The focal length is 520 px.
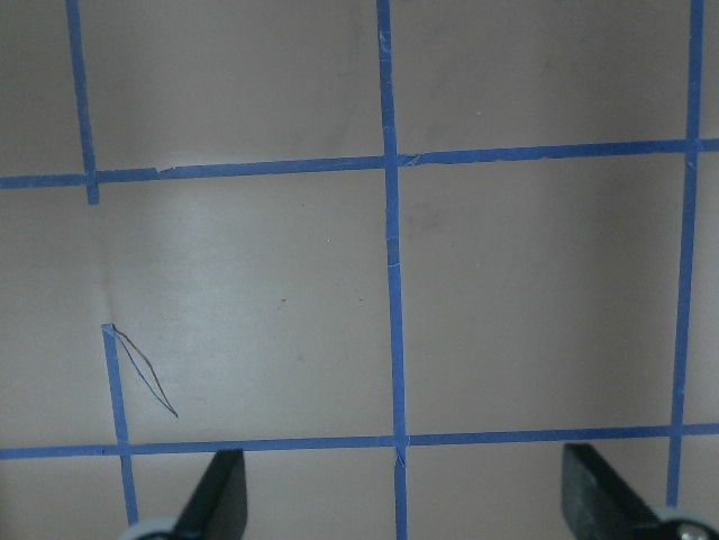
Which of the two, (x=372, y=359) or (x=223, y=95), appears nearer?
(x=223, y=95)

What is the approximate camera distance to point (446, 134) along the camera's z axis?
41.4cm

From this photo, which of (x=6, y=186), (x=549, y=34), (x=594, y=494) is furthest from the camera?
(x=6, y=186)

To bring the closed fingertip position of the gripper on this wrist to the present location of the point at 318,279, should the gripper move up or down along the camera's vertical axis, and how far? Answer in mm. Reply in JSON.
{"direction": "up", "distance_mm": 50}

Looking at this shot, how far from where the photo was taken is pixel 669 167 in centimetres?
41.4

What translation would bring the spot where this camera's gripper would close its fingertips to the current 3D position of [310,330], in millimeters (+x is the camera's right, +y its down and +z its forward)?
(-55, -7, 283)

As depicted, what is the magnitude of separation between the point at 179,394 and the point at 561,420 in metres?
0.33

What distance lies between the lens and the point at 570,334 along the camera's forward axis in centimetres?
43.8

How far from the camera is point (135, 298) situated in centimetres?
44.2

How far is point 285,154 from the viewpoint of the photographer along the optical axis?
0.42m

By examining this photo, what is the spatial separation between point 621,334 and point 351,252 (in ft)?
0.78

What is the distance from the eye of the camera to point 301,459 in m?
0.46

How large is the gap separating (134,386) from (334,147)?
0.27 metres

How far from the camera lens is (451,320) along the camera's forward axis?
1.439ft

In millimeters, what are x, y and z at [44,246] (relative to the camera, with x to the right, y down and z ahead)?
(-266, -19, 437)

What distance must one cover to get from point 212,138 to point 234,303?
13.5cm

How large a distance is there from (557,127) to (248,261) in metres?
0.27

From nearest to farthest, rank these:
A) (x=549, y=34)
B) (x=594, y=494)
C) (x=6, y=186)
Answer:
(x=594, y=494) < (x=549, y=34) < (x=6, y=186)

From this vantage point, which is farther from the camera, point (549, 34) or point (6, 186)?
point (6, 186)

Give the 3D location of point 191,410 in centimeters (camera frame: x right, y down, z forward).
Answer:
(-14.9, 12.2, 45.7)

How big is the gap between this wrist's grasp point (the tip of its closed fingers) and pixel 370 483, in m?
0.33

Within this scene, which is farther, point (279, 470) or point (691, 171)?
point (279, 470)

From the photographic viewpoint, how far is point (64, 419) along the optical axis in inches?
18.15

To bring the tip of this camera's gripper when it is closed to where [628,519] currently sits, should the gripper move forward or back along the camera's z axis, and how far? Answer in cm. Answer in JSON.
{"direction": "back", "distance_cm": 5.1}

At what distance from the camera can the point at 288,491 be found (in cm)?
46.8

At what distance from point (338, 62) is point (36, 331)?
1.120 feet

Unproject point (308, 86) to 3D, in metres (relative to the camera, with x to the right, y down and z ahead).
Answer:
(-0.042, -0.145, 0.411)
